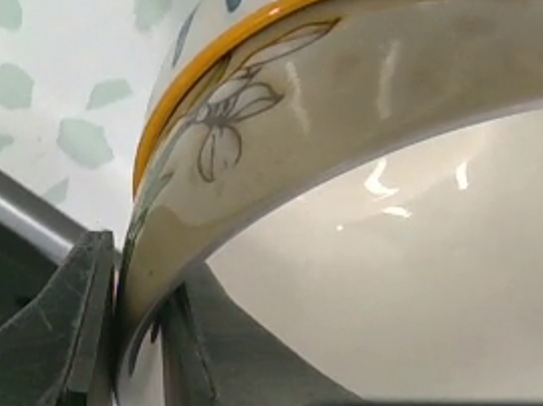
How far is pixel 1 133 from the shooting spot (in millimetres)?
214

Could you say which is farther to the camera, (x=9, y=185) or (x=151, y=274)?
(x=9, y=185)

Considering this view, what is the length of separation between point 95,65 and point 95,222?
0.064m

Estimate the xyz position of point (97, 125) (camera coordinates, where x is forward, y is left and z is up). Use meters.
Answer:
(0.213, 0.048, 0.021)

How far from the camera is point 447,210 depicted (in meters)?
0.198

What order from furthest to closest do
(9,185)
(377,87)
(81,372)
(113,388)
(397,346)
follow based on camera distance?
(9,185) → (397,346) → (113,388) → (377,87) → (81,372)

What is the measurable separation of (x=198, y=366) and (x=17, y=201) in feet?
0.541

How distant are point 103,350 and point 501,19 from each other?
69 millimetres

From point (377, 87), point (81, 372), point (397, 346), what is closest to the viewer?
point (81, 372)

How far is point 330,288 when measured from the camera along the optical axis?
0.190 m

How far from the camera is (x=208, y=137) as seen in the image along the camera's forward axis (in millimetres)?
117

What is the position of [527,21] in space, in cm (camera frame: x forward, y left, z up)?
(11.0, -3.4, 2.4)

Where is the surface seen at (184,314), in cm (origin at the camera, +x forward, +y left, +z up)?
(10.4, 1.2, -1.4)

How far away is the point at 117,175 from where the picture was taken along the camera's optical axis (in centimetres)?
22.8

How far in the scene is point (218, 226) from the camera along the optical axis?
0.105 m

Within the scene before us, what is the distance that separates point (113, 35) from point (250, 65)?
8.0 cm

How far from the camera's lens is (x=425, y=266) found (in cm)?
19.6

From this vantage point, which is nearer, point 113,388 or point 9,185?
point 113,388

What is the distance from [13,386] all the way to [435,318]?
13.2cm

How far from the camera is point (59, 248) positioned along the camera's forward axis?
25.0 cm

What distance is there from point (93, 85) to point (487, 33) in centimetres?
12.0

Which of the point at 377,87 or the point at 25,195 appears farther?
the point at 25,195

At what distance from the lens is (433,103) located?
0.333ft
